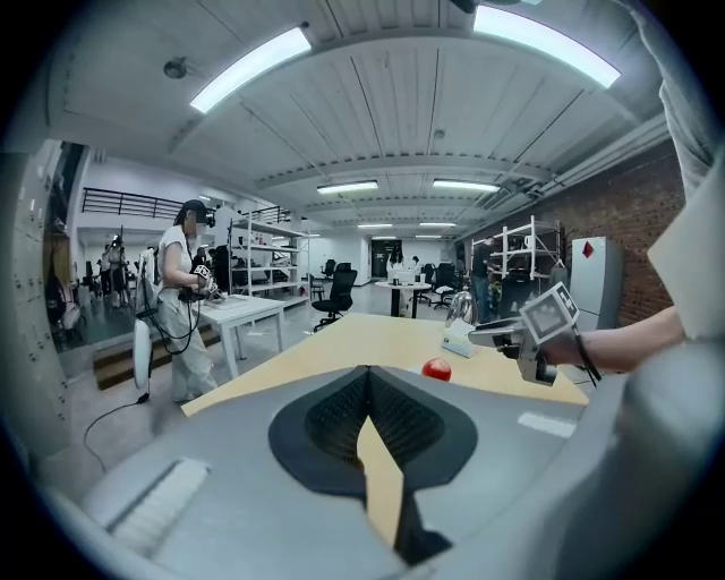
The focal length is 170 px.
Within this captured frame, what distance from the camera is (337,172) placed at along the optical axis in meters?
2.60

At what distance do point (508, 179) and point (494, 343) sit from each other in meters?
3.97

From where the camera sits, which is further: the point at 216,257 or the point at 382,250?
the point at 382,250

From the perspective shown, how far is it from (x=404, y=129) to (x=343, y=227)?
394.2 centimetres

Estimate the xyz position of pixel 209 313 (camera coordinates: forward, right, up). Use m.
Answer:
(0.908, -1.046, -0.192)

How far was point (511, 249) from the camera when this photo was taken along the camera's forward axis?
305.5 centimetres

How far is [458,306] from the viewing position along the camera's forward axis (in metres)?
0.73

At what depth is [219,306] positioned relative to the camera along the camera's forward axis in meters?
1.07

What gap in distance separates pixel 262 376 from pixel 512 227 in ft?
17.13

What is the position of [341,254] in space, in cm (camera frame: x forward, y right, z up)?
(564.0, -76.0, 103.2)

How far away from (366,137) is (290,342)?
313.2 cm

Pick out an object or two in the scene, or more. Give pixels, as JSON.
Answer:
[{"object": "apple", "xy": [436, 369]}]

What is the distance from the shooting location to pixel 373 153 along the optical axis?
7.575 ft

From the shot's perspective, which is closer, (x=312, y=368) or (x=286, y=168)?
(x=312, y=368)

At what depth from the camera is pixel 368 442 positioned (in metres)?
0.26

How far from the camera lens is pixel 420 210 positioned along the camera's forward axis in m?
4.77

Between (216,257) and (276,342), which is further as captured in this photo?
(216,257)

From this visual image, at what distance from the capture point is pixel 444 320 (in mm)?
3306
